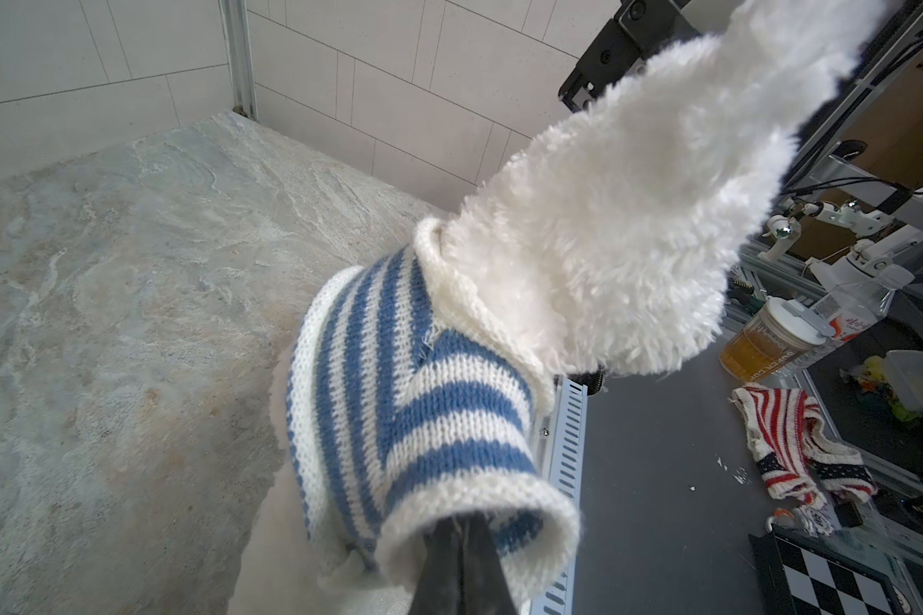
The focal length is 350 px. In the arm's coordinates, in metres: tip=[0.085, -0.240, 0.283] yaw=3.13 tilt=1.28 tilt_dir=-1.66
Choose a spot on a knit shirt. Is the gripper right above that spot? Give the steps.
Knit shirt: pixel (412, 408)
Where the gripper would land: (456, 524)
Gap right in the picture ≈ -0.017 m
Gap up in the picture ≈ 0.015 m
Picture right, in the arm's axes = (cos(yaw), sin(yaw)) = (cos(3.13), sin(3.13)) = (-1.000, 0.012)
Picture up, in the arm's axes = (-sin(yaw), cos(yaw)) = (-0.012, -1.000)
Move = gap right × picture right + gap up × picture up = -0.017 × (-1.000, 0.012) + 0.015 × (-0.012, -1.000) = (0.017, -0.015) m
Goal = tip + move = (0.085, -0.240) + (0.017, -0.015) = (0.102, -0.255) m
Distance to move = √(0.017² + (-0.015)²) = 0.023 m
Lined up (within 0.02 m)? 0.023 ≥ 0.02, so no
